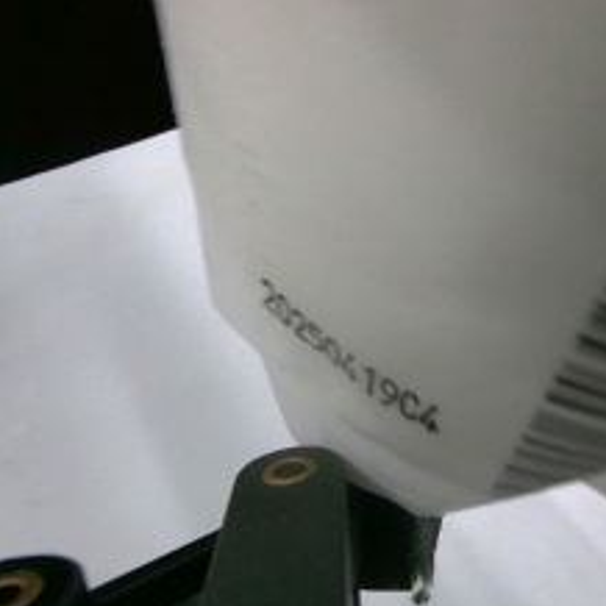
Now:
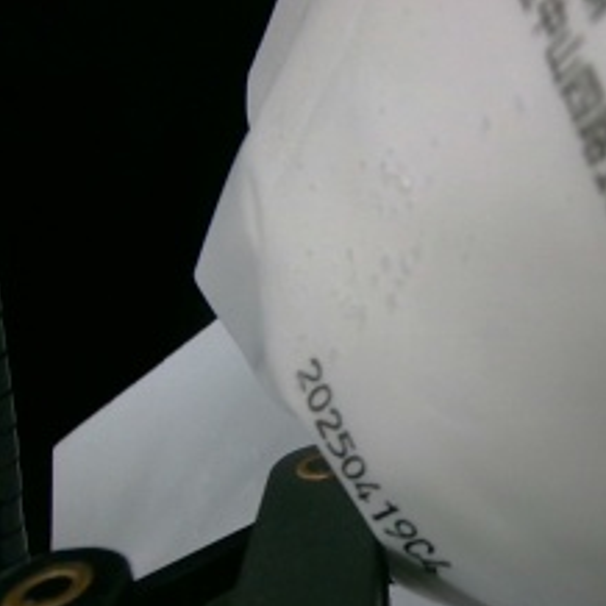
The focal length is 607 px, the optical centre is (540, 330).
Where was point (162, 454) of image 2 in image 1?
out of view
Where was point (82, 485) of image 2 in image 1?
out of view
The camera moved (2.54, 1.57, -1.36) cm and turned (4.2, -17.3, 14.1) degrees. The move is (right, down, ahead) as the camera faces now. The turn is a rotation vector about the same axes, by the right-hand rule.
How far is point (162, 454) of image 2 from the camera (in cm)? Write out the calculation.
In image 1: out of view, so can't triangulate
Depth by eye ~ 26.2 cm
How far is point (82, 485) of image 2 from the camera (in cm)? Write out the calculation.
In image 1: out of view, so can't triangulate
Depth by eye ~ 27.2 cm
